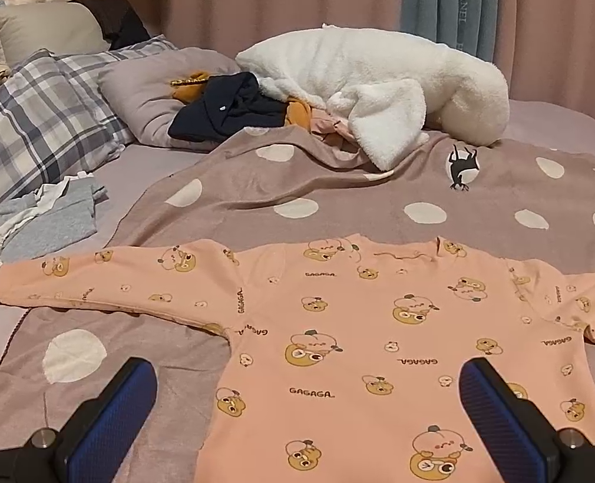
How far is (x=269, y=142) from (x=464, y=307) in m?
0.423

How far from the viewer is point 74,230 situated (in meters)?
0.453

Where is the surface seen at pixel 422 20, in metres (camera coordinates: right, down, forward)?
(0.451, -0.826, 1.096)

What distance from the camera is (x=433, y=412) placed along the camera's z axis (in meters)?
0.232

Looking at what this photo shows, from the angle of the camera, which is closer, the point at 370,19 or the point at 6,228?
the point at 6,228

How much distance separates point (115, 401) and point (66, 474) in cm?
2.8

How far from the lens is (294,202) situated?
1.744 ft

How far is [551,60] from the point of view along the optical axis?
1012mm

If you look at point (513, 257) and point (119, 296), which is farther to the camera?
point (513, 257)

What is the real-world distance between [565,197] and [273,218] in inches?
21.14

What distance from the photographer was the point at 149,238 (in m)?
0.438

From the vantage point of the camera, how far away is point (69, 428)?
6.5 cm

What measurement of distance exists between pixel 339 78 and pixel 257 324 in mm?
509

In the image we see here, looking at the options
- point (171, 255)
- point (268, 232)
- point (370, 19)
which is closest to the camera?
point (171, 255)

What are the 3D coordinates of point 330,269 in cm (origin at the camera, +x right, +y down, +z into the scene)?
(3.6, 3.1, 39.4)

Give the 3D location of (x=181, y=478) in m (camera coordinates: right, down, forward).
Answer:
(-0.079, 0.154, 0.191)

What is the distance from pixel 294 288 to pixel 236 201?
0.647 ft

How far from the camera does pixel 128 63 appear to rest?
2.428 feet

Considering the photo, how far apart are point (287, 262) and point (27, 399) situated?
0.998ft

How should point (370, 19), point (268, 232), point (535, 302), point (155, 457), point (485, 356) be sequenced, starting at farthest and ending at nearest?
point (370, 19) > point (268, 232) > point (535, 302) > point (485, 356) > point (155, 457)

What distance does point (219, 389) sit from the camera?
9.73 inches

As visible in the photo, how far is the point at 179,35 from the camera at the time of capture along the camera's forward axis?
4.288 ft

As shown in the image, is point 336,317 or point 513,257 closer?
point 336,317
